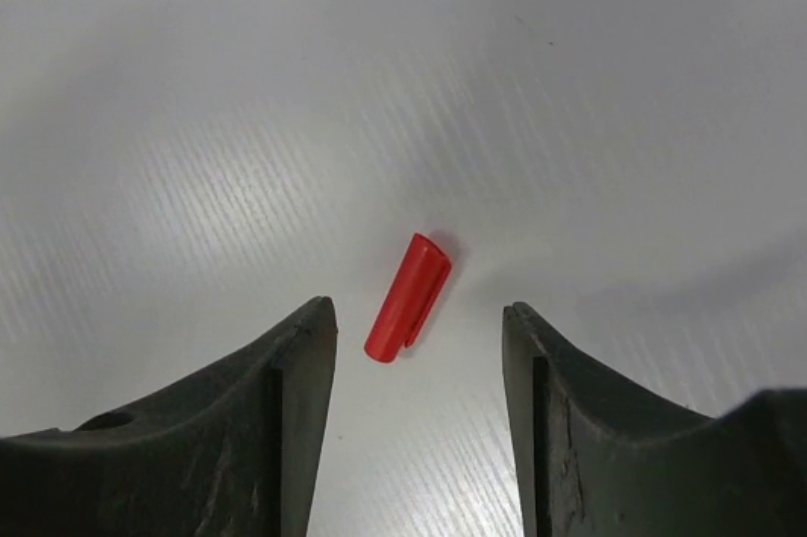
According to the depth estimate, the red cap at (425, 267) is 18.2 cm from the camera.
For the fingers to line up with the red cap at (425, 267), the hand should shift 0.2 cm to the left.
